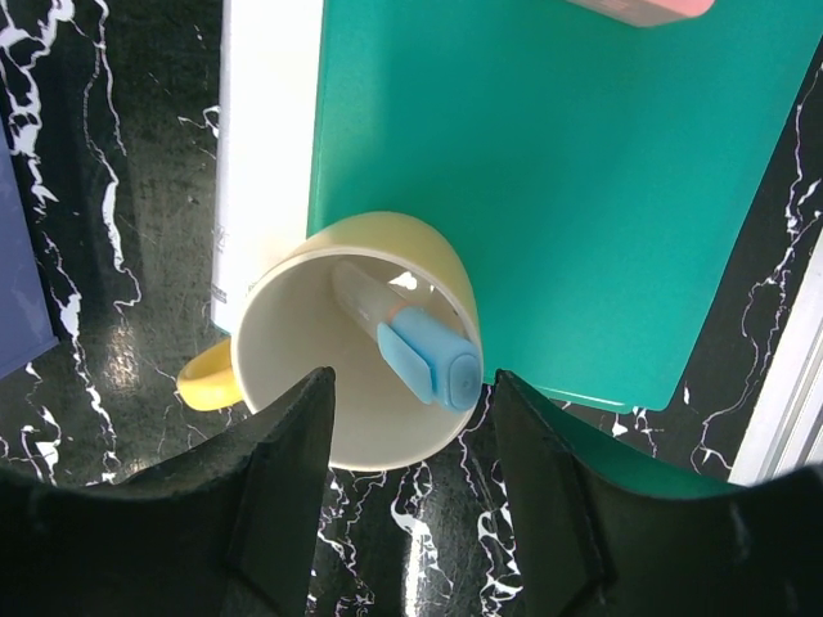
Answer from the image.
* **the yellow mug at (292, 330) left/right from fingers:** Left: 0.046 metres
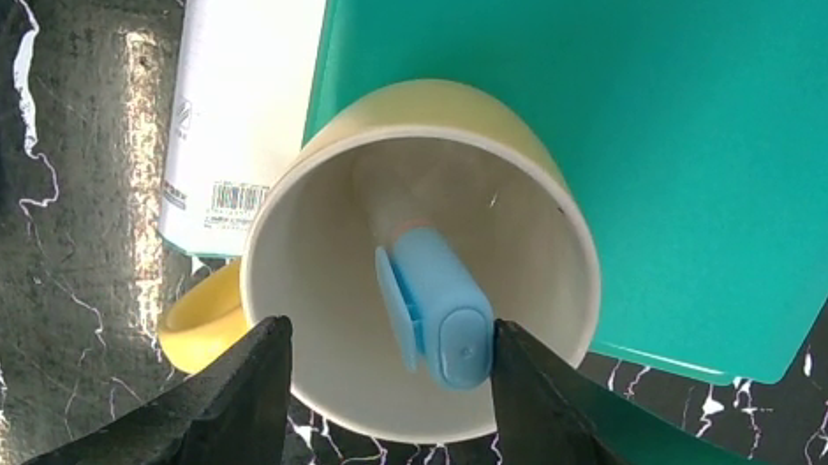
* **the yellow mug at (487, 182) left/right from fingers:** Right: 0.033 metres
